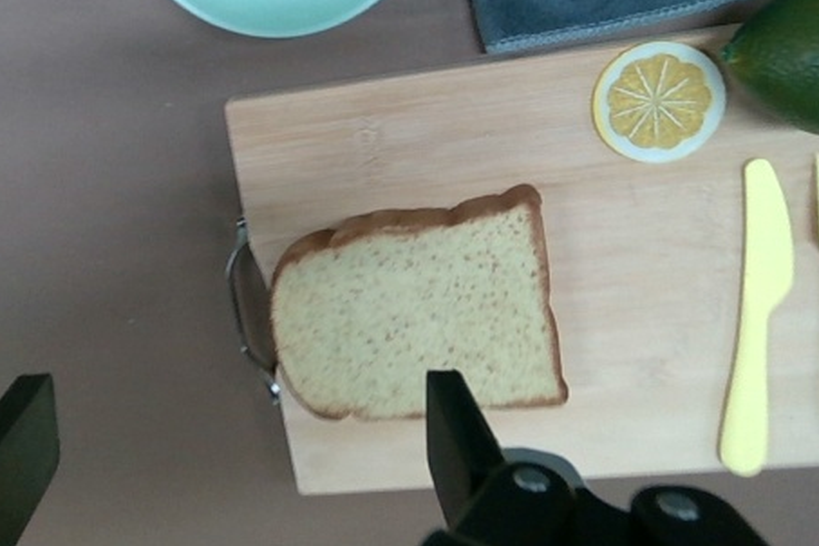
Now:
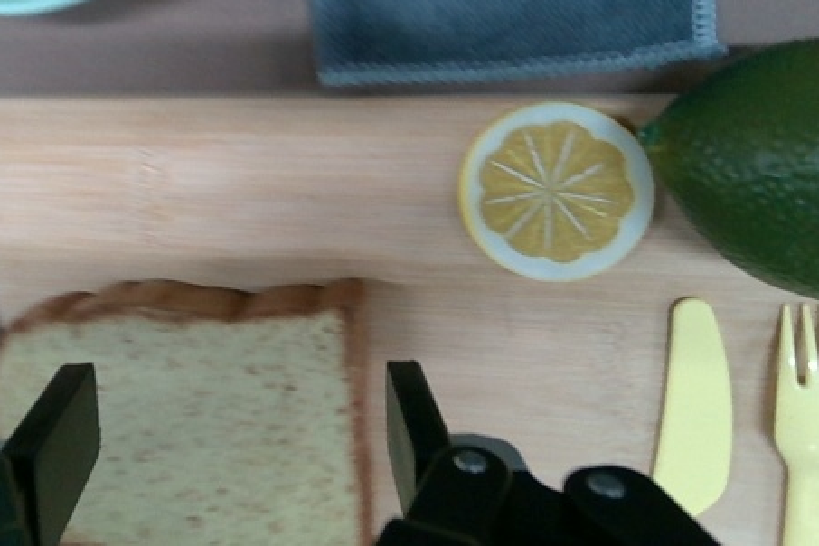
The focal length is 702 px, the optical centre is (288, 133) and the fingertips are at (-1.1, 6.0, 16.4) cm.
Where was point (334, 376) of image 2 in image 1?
[527, 251]
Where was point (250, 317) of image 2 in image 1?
[465, 220]
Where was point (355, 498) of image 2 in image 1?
[547, 334]
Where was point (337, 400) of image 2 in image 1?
[530, 267]
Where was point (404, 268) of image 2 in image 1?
[558, 171]
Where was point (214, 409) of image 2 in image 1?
[442, 290]
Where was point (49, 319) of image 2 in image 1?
[315, 248]
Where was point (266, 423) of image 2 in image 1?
[481, 293]
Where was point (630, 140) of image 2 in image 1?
[705, 59]
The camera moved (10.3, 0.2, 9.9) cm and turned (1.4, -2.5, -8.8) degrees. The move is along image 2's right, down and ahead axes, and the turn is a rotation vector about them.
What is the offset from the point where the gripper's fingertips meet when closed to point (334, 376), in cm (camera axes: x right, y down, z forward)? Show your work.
Same point in image 1: (527, 251)
Lens distortion: small
Without the rotation = (527, 251) rotated by (-1.4, 2.5, 8.8) degrees = (540, 309)
Parallax in x = 540 - 334 = 206 px
Pixels from centre = 540 - 288 = 252 px
Depth = (focal length × move right - pixels from centre × move ahead) / parallax = (702 × 10.3 - 252 × 9.9) / 206 = (7230.6 - 2494.8) / 206 = 4735.8 / 206 = 23.0 cm
Right of the camera = (x - centre x) × depth / focal length = (334 - 288) × 23.0 / 702 = 1.5 cm
Down from the camera = (y - centre y) × depth / focal length = (376 - 133) × 23.0 / 702 = 8.0 cm
From the fingertips = (right, down, depth) - fingertips = (1.5, 8.0, 23.0) - (-1.1, 6.0, 16.4) = (2.6, 2.0, 6.6) cm
Would closing now pinch that exact spot? no
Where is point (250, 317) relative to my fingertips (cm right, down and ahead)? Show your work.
Same point in image 1: (465, 220)
Lens distortion: small
Without the rotation = (465, 220) rotated by (-1.4, 2.5, 8.8) degrees = (482, 267)
Parallax in x = 482 - 250 = 232 px
Pixels from centre = 482 - 288 = 194 px
Depth = (focal length × move right - pixels from centre × move ahead) / parallax = (702 × 10.3 - 194 × 9.9) / 232 = (7230.6 - 1920.6) / 232 = 5310 / 232 = 22.9 cm
Right of the camera = (x - centre x) × depth / focal length = (250 - 288) × 22.9 / 702 = -1.2 cm
Down from the camera = (y - centre y) × depth / focal length = (317 - 133) × 22.9 / 702 = 6.0 cm
From the fingertips = (right, down, depth) - fingertips = (-1.2, 6.0, 22.9) - (-1.1, 6.0, 16.4) = (-0.1, 0.0, 6.5) cm
Would closing now pinch that exact spot? no
